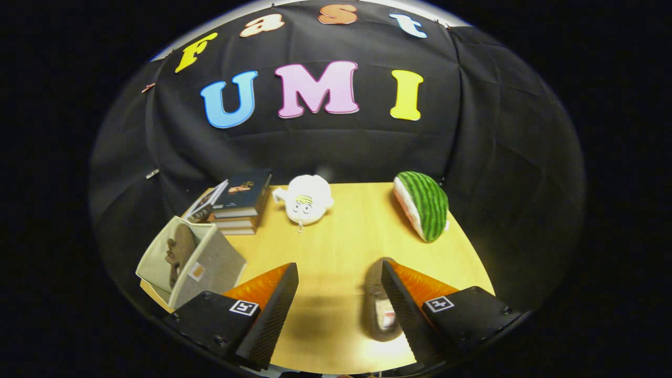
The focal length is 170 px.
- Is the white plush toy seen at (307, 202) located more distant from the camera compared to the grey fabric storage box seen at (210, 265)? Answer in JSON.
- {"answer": true}
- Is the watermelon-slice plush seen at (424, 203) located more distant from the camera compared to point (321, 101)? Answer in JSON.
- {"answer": false}
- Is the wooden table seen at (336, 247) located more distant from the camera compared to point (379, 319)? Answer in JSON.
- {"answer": true}
